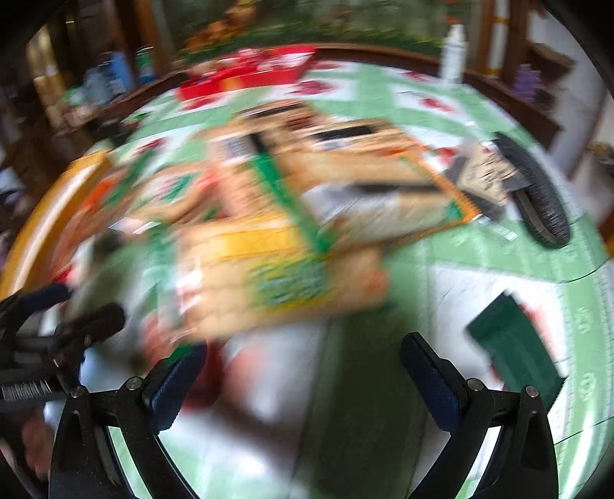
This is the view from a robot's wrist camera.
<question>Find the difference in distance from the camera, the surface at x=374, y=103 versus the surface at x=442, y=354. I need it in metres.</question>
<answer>0.154</answer>
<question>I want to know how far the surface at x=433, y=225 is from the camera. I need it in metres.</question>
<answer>0.119</answer>
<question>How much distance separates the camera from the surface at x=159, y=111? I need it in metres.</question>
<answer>0.365</answer>
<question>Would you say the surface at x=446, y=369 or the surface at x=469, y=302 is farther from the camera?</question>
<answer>surface at x=469, y=302</answer>
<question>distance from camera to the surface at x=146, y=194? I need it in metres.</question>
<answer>0.136</answer>
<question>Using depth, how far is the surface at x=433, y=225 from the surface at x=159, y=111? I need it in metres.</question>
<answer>0.558</answer>
